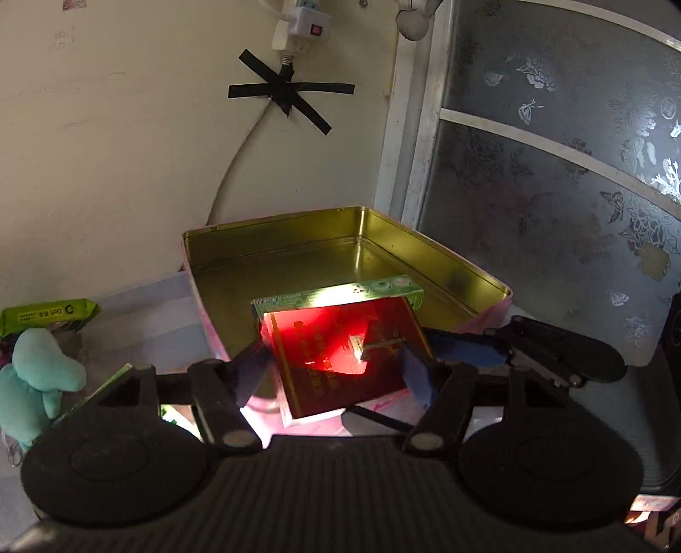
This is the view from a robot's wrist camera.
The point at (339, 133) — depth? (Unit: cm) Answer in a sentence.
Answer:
From the lens, the point at (339, 133) is about 52.3 cm away.
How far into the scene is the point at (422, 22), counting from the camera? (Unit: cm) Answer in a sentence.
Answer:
The point at (422, 22) is at a depth of 32.6 cm.
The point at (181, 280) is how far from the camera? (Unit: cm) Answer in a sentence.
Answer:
The range from the camera to the point at (181, 280) is 40.9 cm.
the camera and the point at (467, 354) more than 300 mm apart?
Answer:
no
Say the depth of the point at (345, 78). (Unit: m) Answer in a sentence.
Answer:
In camera coordinates, the point at (345, 78) has a depth of 0.473 m.
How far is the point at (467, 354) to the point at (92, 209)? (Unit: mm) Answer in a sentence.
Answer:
A straight line from the point at (467, 354) to the point at (92, 209) would be 420 mm long.
